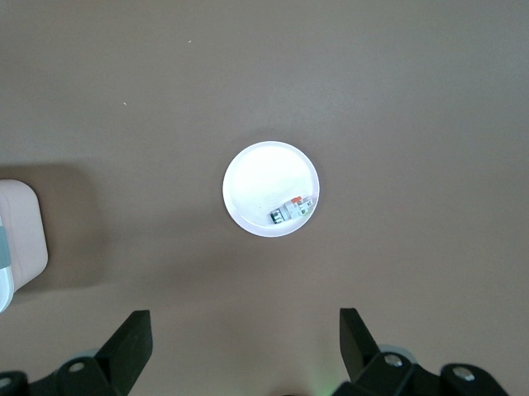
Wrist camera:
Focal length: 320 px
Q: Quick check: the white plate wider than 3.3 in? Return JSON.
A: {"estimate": true}
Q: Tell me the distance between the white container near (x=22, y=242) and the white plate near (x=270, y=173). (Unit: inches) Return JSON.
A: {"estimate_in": 17.8}
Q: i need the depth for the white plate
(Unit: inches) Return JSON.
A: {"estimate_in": 24.4}
